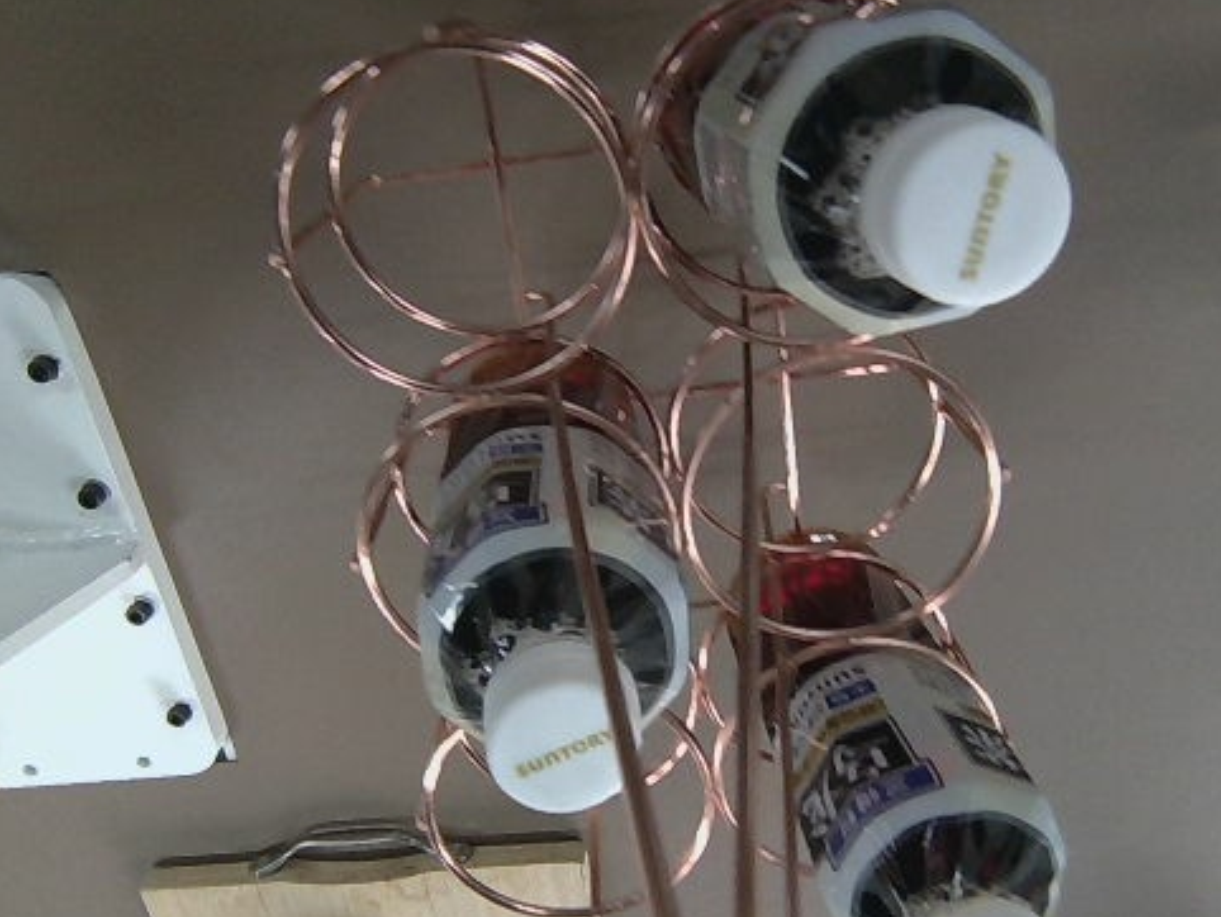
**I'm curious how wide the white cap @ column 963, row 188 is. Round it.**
Roughly 4 centimetres.

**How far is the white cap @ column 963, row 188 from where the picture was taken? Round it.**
Looks like 21 centimetres.

